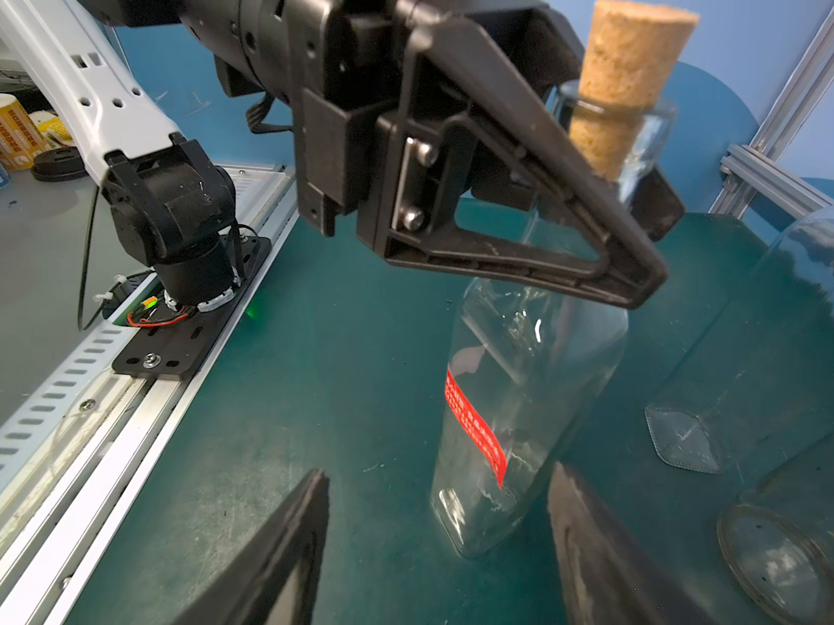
How far is the bottle at 833,296 laterally from where the fingertips are? Give it in cm.
right 21.8
How far is the red label at 471,424 laterally from where the fingertips are? Give it in cm.
right 1.7
How far is the cork at 638,35 laterally from where the fingertips are? Give it in cm.
right 4.6
Estimate how much forward motion is left before the fingertips come level with the bottle at 833,296. Give it in cm.
11.0
Along the approach vector, what's the offset from the TCP to the cork at 638,35? Give it in cm.
3.3
How far away along the pointing direction is the red label at 471,424 from the gripper fingertips? Give it in cm.
6.0
